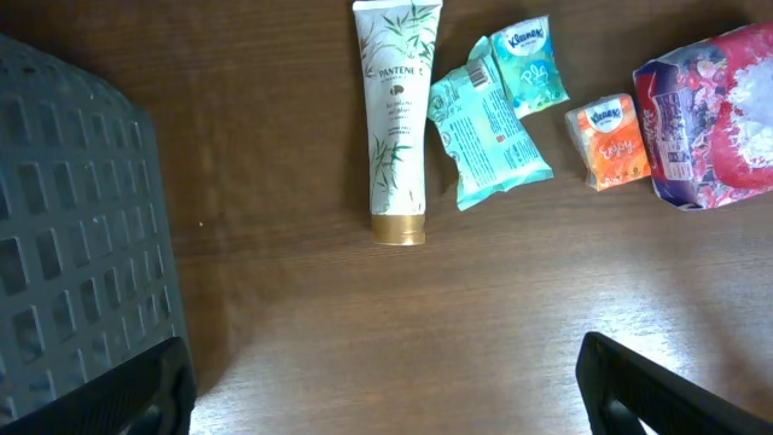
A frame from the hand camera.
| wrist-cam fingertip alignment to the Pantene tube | right 0.3 inches and up 3.0 inches |
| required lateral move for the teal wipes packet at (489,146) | right |
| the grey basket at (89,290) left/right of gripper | left |
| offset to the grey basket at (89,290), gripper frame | left 7.3 inches, down 3.0 inches and forward 5.0 inches |
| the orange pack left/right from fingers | right 7.3 inches |
